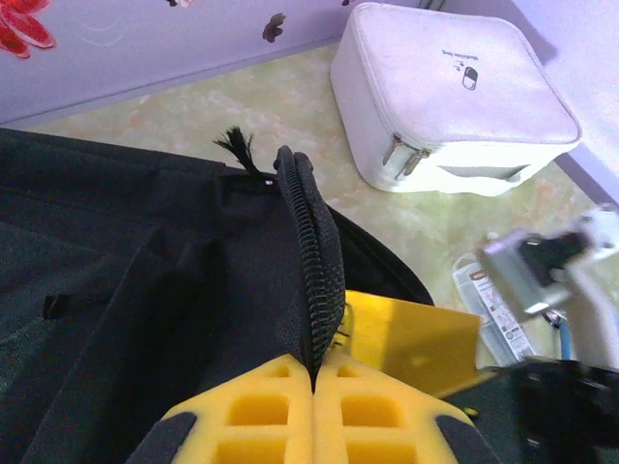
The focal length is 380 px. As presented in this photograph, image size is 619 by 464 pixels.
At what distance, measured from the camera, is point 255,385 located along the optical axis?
7.4cm

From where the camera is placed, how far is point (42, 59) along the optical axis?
36.0 centimetres

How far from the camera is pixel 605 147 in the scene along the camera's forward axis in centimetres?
54.7

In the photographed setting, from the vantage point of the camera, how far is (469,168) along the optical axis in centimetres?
41.7

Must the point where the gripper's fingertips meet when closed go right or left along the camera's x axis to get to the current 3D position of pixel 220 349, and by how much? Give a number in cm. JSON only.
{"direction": "left", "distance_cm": 6.7}

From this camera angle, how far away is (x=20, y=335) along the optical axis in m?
0.25

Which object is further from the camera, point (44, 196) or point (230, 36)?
point (230, 36)

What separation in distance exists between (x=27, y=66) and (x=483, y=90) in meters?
0.47

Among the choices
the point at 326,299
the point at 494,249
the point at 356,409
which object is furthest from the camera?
the point at 494,249

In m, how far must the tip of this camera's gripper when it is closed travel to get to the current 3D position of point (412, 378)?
0.11

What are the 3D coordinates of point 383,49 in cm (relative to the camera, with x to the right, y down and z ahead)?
(8.2, -20.2, 41.9)

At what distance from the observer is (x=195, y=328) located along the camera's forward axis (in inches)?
11.25

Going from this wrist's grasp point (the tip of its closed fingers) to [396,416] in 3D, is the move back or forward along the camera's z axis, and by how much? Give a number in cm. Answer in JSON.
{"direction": "back", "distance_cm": 2.6}

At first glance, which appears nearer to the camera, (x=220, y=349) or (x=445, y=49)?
(x=220, y=349)

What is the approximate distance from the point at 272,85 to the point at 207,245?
26.2 cm

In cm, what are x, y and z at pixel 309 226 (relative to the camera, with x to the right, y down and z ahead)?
(0.0, -0.1, 10.6)

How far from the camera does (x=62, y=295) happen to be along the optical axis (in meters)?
0.27

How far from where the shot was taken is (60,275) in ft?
0.92

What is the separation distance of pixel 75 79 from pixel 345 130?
0.30m

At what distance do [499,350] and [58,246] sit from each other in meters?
0.41

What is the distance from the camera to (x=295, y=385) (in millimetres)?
73

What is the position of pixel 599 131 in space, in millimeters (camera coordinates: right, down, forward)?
(420, -145, 545)

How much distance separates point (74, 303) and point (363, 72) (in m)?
0.35

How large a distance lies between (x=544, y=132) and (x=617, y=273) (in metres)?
0.22

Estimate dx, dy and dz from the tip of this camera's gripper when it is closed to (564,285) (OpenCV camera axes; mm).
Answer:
(113, -6, 73)

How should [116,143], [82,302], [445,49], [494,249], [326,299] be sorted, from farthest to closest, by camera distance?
[445,49]
[116,143]
[82,302]
[494,249]
[326,299]

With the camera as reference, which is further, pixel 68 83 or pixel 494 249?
pixel 68 83
